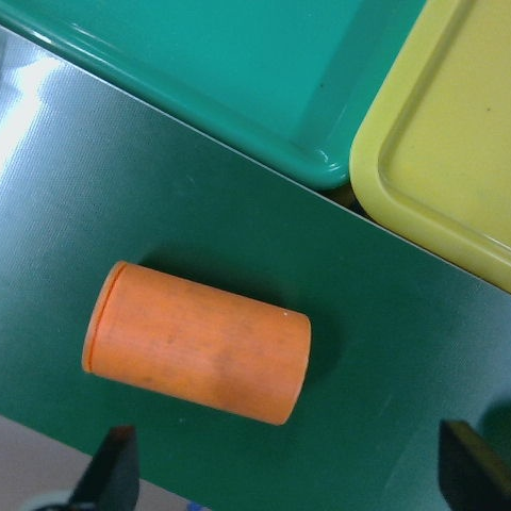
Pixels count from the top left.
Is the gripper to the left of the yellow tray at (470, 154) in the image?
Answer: yes
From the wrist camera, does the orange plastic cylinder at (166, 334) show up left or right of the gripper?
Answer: left
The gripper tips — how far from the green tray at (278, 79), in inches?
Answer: 7.5 in
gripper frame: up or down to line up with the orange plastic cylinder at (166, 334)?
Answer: up
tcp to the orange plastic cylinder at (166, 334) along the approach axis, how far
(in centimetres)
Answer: 2.4 cm
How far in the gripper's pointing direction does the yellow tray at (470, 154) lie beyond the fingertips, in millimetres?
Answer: 131 mm
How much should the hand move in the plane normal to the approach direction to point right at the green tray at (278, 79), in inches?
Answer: 0.2 in right, 5.5 in up
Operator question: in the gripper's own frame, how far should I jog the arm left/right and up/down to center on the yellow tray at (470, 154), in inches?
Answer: 4.4 in right, 4.0 in up
